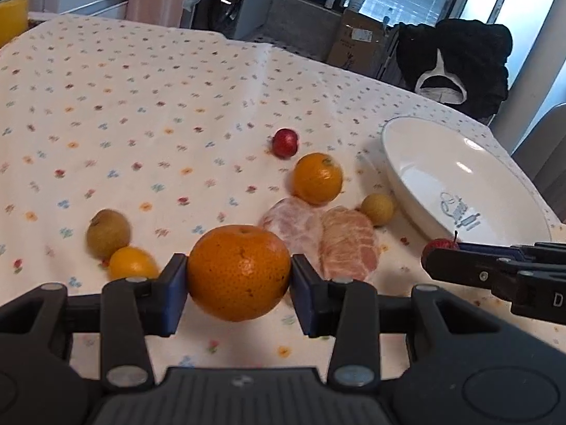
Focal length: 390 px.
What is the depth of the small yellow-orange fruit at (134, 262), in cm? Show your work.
Actual size ~ 2.6 cm
Endpoints: (107, 263), (156, 262)
Size in pixels = sqrt((156 - 107)**2 + (263 - 262)**2) = 49 px
Depth = focal length * actual size / size in pixels = 390 * 2.6 / 49 = 20.7 cm
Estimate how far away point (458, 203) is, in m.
0.343
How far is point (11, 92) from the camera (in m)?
0.271
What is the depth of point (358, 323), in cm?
7.8
